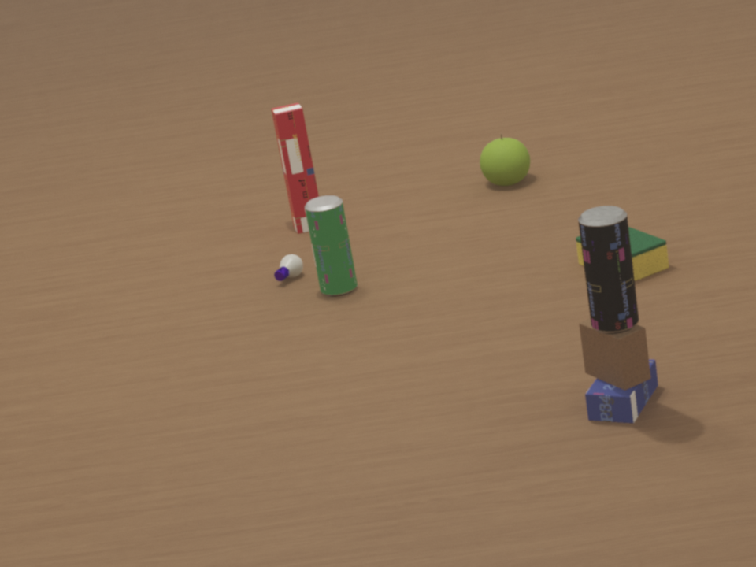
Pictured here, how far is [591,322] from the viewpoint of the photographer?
1.87 m

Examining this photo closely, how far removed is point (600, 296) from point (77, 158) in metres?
1.61

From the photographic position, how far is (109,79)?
12.305 feet

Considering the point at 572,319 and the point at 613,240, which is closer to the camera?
the point at 613,240

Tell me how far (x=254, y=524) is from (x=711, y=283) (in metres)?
0.73

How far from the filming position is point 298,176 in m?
2.58

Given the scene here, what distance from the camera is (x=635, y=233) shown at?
2277mm

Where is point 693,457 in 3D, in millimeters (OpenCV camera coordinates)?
(332, 183, 1771)

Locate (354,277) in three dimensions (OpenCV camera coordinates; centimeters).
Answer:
(-3.2, -0.8, 235.3)

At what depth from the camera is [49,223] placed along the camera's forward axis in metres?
2.87

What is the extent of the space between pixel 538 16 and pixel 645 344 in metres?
1.90

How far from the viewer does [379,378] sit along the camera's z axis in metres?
2.08

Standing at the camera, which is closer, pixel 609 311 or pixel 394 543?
pixel 394 543

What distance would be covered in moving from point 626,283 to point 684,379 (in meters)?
0.18

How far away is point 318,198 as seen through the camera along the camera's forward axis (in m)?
2.33

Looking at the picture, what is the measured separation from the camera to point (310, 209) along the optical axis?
230.5 centimetres

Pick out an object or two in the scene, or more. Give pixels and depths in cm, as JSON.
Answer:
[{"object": "box", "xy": [616, 355], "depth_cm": 185.6}, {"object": "bulb", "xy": [289, 268], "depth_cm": 242.0}]

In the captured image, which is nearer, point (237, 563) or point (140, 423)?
point (237, 563)
